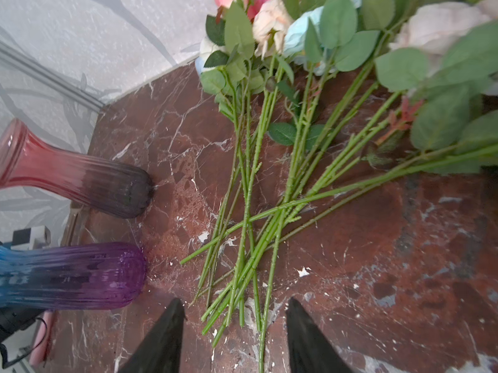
Q1. Someone sees this photo directly on a screen. Which half, left or right, should they look at to find the red vase at pixel (109,185)?
A1. Left.

Q2. From which side of the photo should a sideways-moving cover start so that the bouquet at pixel (449,52) stays visible longer than the red vase at pixel (109,185), right or left?
A2. Left.

Q3. If I nudge the bouquet at pixel (449,52) horizontally to decrease its separation from the gripper, does it move left or right?
A3. Left.

Q4. When handing tools across in bottom-to-top image order, which of the red vase at pixel (109,185) or the bouquet at pixel (449,52) passes over first?
A4. The red vase.

Q5. Suppose we store range-from-camera for the red vase at pixel (109,185) and the bouquet at pixel (449,52). Which gets the minimum of the two ranges, the bouquet at pixel (449,52) or the red vase at pixel (109,185)?
A5. The bouquet.

